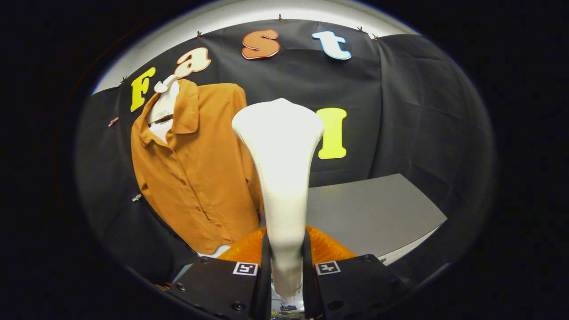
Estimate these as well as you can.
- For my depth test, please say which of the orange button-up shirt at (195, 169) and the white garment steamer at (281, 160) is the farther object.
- the orange button-up shirt
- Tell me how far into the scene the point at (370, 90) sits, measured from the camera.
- 23.7 inches
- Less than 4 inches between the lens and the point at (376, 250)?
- no
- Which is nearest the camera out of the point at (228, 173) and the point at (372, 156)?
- the point at (228, 173)
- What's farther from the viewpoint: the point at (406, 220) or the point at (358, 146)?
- the point at (358, 146)
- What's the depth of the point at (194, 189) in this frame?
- 12.3 inches
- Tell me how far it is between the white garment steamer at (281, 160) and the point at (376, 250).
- 11.7 inches
